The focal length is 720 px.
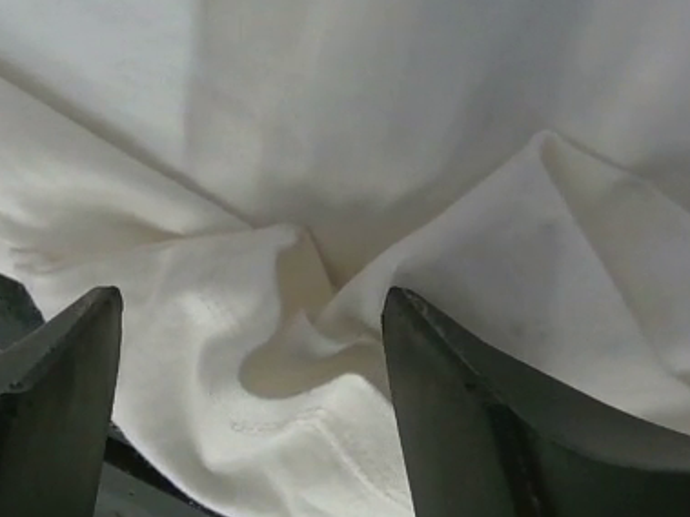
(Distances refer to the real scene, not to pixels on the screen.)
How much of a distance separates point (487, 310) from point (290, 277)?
46mm

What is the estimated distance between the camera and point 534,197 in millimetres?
131

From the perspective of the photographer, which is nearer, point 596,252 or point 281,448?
point 596,252

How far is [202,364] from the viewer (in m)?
0.165

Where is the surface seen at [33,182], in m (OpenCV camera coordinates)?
(-0.080, -0.019, 0.174)

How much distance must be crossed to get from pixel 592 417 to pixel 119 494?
332 millimetres

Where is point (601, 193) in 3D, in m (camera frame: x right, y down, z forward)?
(0.046, -0.012, 0.135)

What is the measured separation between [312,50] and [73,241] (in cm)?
8.9

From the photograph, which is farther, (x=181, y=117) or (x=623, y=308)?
(x=181, y=117)

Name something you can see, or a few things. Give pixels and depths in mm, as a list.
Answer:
- shirt (288, 346): 159 mm

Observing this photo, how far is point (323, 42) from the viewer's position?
135 millimetres

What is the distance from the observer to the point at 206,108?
0.156 meters

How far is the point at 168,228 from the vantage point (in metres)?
0.180

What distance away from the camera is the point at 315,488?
168mm

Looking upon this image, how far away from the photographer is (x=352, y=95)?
141 millimetres

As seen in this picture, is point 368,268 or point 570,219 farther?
point 368,268

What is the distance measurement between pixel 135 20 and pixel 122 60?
0.012 m

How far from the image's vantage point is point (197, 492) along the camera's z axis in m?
0.179
